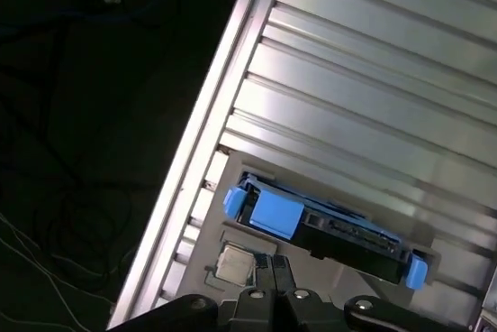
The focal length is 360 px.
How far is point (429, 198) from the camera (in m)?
0.356
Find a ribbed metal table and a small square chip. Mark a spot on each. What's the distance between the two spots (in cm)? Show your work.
Ribbed metal table: pixel (390, 50), depth ~ 36.4 cm
Small square chip: pixel (231, 263), depth ~ 34.0 cm
Offset in the image plane ~ 26.5 cm
Depth offset = 36.4 - 34.0 = 2.4 cm
Distance = sqrt(offset in the image plane**2 + depth offset**2) = sqrt(26.5**2 + 2.4**2) = 26.6 cm
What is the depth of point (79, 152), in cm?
121.2
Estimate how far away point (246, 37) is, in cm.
36.9
